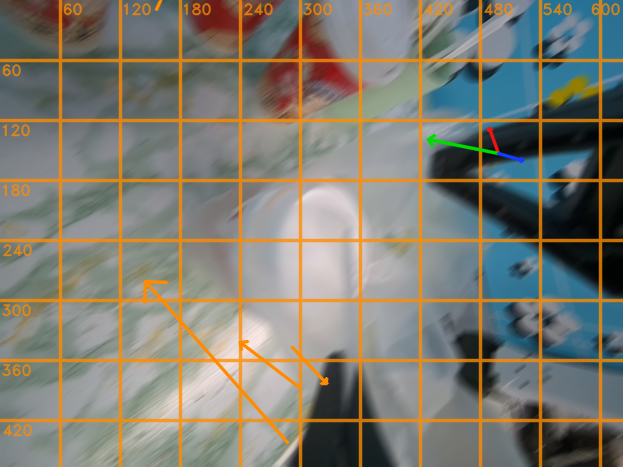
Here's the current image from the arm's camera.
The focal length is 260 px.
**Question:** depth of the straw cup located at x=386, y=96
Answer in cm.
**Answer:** 33.3

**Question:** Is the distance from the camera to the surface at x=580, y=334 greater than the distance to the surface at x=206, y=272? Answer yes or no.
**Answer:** yes

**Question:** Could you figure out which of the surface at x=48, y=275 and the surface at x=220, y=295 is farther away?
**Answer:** surface at x=220, y=295

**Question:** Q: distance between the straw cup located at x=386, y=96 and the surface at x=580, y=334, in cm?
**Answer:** 70.4

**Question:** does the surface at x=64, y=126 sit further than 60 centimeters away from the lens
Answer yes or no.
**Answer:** no

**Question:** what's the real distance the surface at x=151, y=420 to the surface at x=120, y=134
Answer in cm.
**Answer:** 24.1

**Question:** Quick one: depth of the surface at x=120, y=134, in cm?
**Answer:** 24.4

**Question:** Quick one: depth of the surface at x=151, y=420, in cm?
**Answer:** 25.8

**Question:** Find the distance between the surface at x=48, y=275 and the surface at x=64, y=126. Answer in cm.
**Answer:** 10.9

